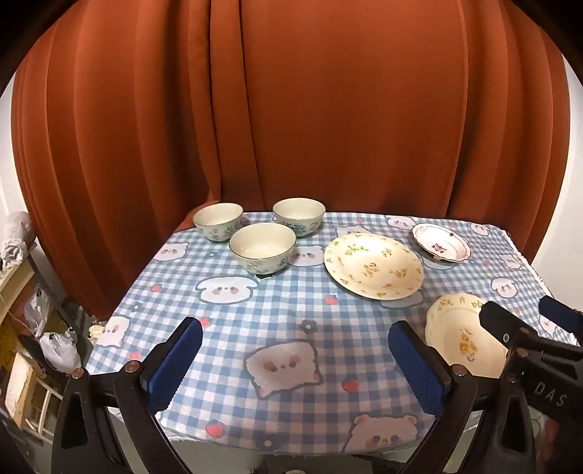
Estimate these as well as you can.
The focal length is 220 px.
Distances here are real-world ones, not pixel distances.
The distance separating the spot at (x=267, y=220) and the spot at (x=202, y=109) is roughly 36.3 cm.
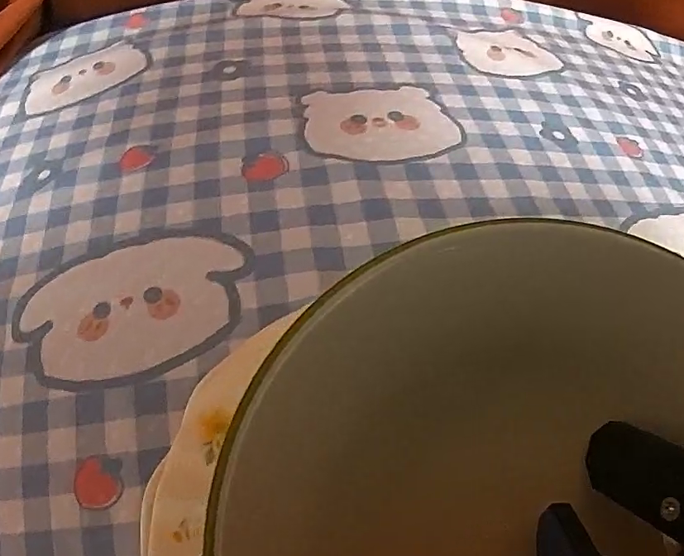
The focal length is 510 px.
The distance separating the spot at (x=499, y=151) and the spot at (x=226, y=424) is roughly 24.0 cm.
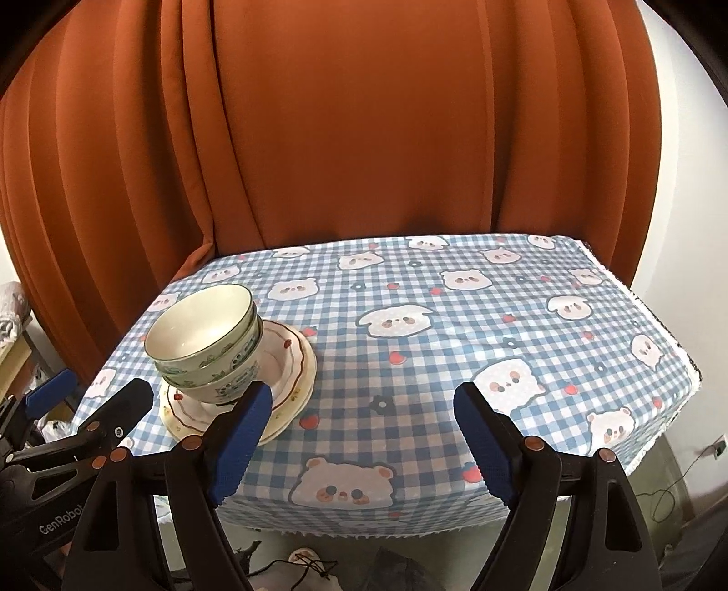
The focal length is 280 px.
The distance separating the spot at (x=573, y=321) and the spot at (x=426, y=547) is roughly 83.6 cm.
